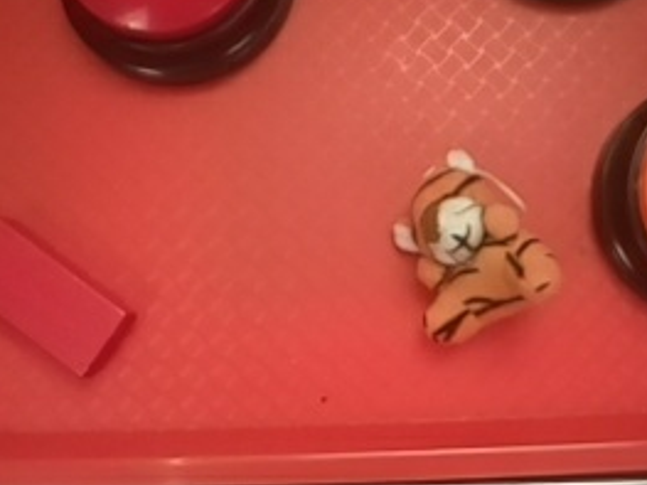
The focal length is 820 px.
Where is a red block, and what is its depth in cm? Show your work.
Location: (13, 276)
Edges: (18, 329), (66, 264)
Apparent size = √((66 − 18)² + (329 − 264)²) = 81 px
True size ≈ 2.8 cm
Depth = focal length × true size ÷ apparent size = 820 × 2.8 ÷ 81 = 28.3 cm
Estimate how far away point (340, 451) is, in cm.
28.1
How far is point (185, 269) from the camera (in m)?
0.292
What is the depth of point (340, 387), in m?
0.291
